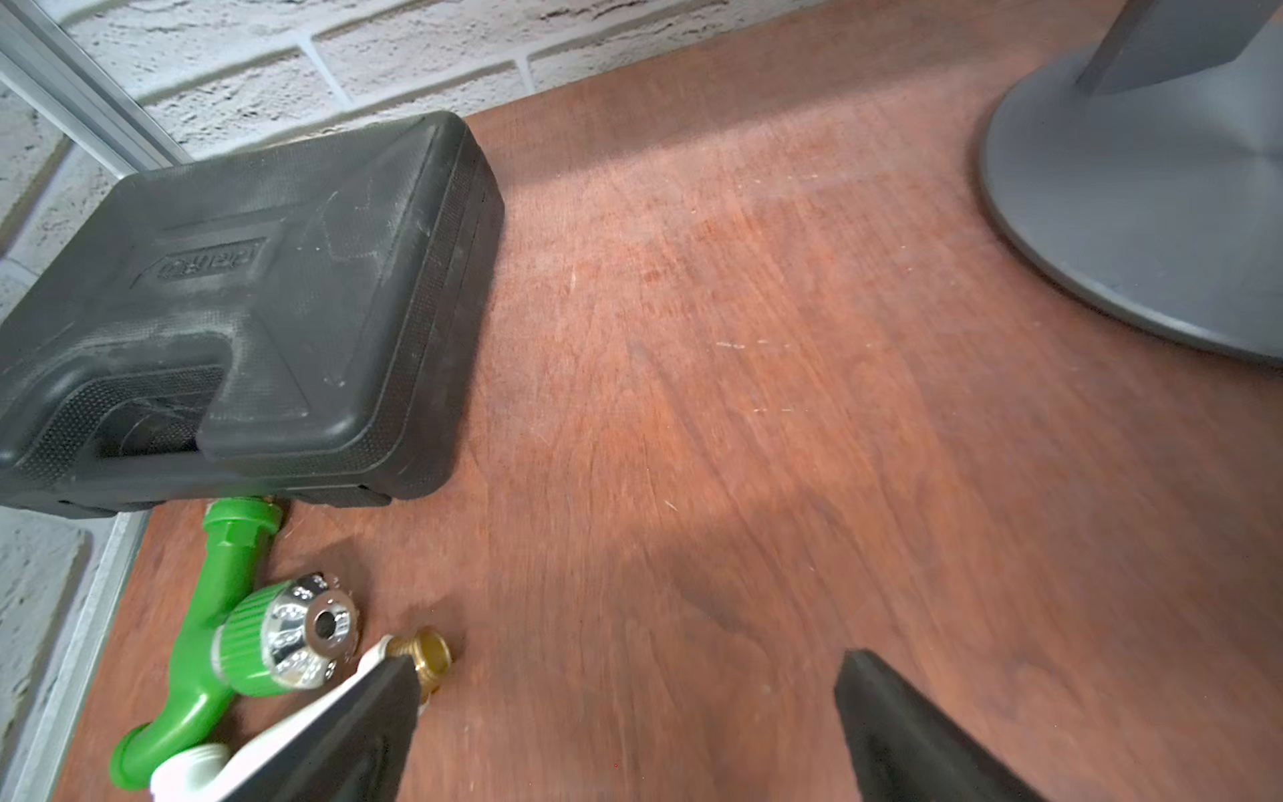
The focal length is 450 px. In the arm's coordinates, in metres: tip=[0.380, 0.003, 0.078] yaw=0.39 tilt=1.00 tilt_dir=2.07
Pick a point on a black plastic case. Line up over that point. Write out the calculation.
Black plastic case: at (243, 291)
Where the gripper would land: (668, 666)
Offset right in the picture ≈ -0.172 m
Offset up in the picture ≈ 0.132 m
Picture right, in the arm's axes = (cos(yaw), sin(yaw)) = (cos(0.39), sin(0.39)) = (0.925, 0.380)
Picture up, in the arm's axes = (-sin(yaw), cos(yaw)) = (-0.380, 0.925)
Move = offset right × picture right + offset up × picture up = -0.172 × (0.925, 0.380) + 0.132 × (-0.380, 0.925) = (-0.209, 0.057) m
New position = tip + move = (0.380, 0.003) + (-0.209, 0.057) = (0.171, 0.060) m
Distance to move = √((-0.209)² + 0.057²) = 0.217 m
Lined up before the move (within 0.02 m)? 0.217 ≥ 0.02, so no
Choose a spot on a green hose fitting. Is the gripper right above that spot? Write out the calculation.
Green hose fitting: at (229, 625)
Where the gripper would land: (668, 666)
Offset right in the picture ≈ -0.149 m
Offset up in the picture ≈ 0.011 m
Picture right, in the arm's axes = (cos(yaw), sin(yaw)) = (cos(0.39), sin(0.39)) = (0.925, 0.380)
Picture up, in the arm's axes = (-sin(yaw), cos(yaw)) = (-0.380, 0.925)
Move = offset right × picture right + offset up × picture up = -0.149 × (0.925, 0.380) + 0.011 × (-0.380, 0.925) = (-0.142, -0.046) m
New position = tip + move = (0.380, 0.003) + (-0.142, -0.046) = (0.238, -0.043) m
Distance to move = √((-0.142)² + (-0.046)²) = 0.149 m
Lined up (within 0.02 m)? 0.149 ≥ 0.02, so no
